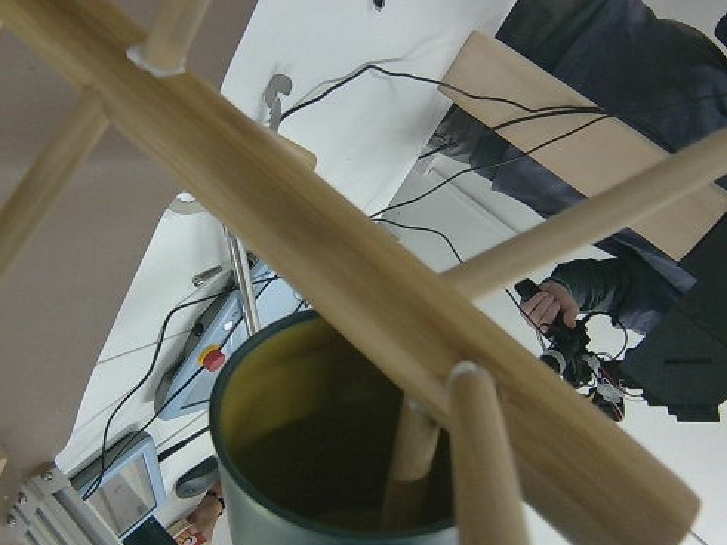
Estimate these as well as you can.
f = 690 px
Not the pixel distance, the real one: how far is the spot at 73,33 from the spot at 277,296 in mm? 797
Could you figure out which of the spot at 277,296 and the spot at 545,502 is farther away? spot at 277,296
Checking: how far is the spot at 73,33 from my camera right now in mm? 174
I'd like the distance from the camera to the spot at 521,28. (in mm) 1233
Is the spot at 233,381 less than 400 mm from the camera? Yes
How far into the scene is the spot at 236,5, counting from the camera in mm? 386
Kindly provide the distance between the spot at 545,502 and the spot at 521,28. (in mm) 1220
